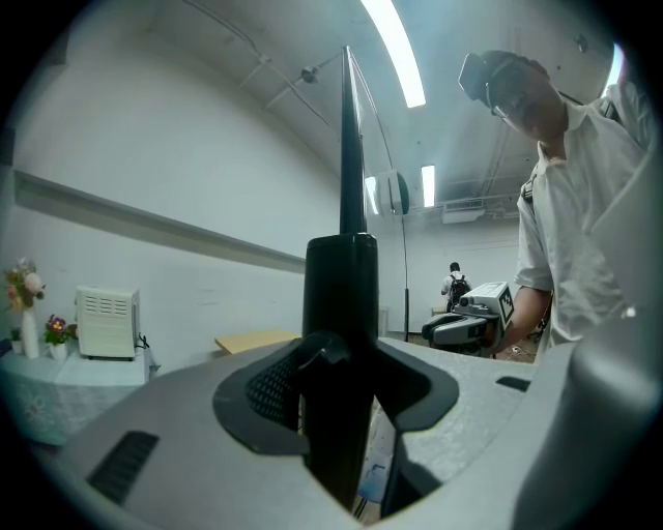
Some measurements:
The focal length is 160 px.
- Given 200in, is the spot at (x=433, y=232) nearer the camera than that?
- Yep
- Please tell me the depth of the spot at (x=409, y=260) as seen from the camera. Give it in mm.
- 4075mm
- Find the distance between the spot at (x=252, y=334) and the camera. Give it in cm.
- 116.7cm
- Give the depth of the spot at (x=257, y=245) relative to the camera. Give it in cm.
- 131.2cm
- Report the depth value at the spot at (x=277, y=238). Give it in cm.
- 149.5cm
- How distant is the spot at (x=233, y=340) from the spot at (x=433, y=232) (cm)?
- 469.9cm
